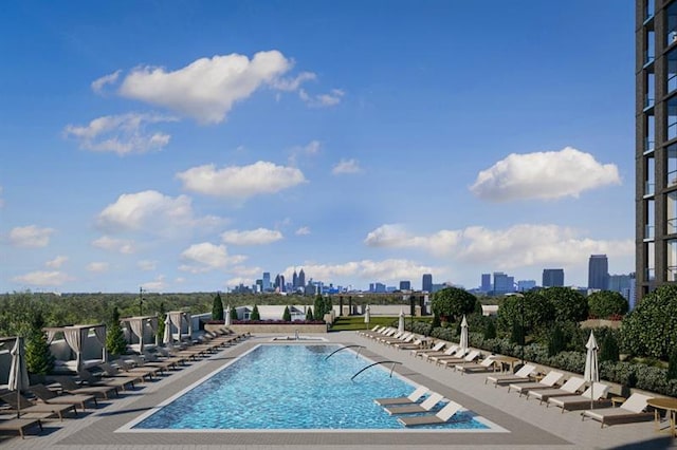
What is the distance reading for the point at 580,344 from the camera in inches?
821

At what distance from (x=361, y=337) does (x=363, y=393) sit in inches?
740

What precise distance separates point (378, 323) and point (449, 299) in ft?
36.8

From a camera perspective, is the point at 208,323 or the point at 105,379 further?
the point at 208,323

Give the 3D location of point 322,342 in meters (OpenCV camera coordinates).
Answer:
(-0.91, 6.56, 34.34)

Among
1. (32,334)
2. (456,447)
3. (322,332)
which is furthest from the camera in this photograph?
(322,332)

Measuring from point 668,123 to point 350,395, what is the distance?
2210 cm

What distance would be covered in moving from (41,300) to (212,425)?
46146 millimetres

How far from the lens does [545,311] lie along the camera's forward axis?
88.5ft

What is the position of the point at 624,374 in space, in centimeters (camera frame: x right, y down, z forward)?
(746, 390, 1608)

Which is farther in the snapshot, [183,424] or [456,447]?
[183,424]

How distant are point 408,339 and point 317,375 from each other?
1013 centimetres

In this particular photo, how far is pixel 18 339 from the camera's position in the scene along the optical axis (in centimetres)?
1495

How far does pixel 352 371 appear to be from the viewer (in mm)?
23391

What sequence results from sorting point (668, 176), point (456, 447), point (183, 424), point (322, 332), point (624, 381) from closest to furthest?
point (456, 447)
point (183, 424)
point (624, 381)
point (668, 176)
point (322, 332)

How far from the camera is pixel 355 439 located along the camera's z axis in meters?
12.1

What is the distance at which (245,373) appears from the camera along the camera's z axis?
73.9 ft

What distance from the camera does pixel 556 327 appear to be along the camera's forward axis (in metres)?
20.4

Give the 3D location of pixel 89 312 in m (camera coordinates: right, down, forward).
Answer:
(-20.54, 7.20, 50.88)

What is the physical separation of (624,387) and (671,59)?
20.7 meters

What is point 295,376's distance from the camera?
2198 cm

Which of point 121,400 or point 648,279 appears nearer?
point 121,400

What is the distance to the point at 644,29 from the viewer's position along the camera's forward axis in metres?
32.6
